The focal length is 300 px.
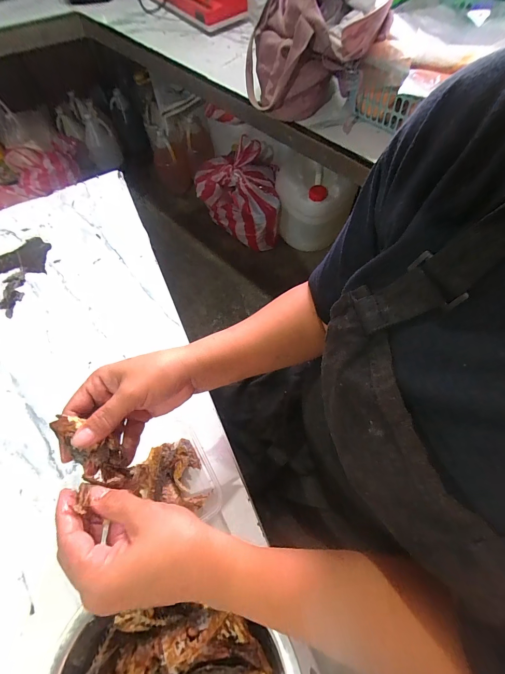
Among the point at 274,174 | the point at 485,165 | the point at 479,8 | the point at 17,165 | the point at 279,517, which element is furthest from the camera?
the point at 17,165

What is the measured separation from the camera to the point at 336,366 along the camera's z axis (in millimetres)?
232

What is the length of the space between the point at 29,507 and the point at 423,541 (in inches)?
17.11

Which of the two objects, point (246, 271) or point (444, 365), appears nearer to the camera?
point (444, 365)

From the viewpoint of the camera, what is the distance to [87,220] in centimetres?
58.0

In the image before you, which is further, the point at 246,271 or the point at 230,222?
the point at 246,271

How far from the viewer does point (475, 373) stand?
175 millimetres

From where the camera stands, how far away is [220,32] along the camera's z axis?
87.0 centimetres

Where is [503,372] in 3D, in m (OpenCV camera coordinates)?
(0.139, 0.020, 0.166)

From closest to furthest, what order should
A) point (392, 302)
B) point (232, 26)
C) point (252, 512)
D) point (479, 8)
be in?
point (392, 302)
point (252, 512)
point (479, 8)
point (232, 26)

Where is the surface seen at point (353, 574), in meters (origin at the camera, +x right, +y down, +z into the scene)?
(0.080, 0.187, 0.236)

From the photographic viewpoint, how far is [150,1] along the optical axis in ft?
3.490

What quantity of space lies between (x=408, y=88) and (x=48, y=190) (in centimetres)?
164.0

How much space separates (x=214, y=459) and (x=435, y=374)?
11.16 inches

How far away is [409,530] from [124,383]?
0.779ft

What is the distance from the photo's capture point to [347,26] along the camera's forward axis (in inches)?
22.16

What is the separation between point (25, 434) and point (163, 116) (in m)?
1.449

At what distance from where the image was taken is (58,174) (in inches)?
57.56

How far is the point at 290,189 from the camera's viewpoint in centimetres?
115.8

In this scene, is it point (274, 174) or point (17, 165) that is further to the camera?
point (17, 165)

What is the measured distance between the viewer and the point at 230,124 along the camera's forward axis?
1.388 meters

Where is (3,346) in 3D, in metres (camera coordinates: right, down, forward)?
(-0.390, 0.015, 0.469)

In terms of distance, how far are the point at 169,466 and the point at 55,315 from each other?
32.1 centimetres
